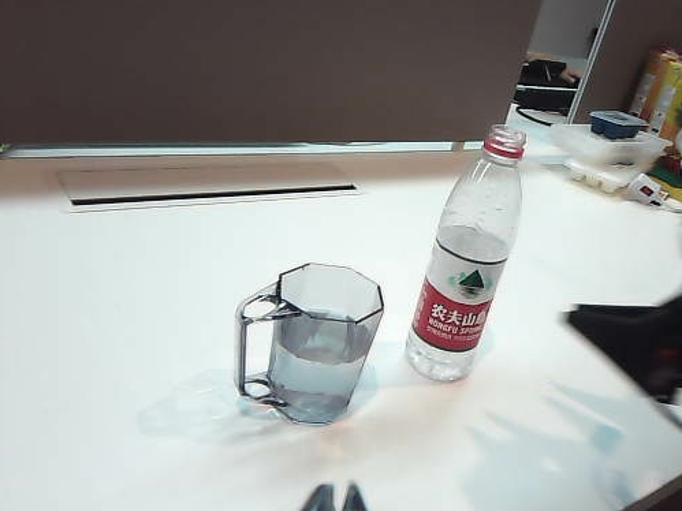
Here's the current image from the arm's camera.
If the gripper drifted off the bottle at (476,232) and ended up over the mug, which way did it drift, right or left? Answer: left
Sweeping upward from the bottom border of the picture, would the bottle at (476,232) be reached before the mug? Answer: no
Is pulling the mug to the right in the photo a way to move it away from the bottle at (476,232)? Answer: no
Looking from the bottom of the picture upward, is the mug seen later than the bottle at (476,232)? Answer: no
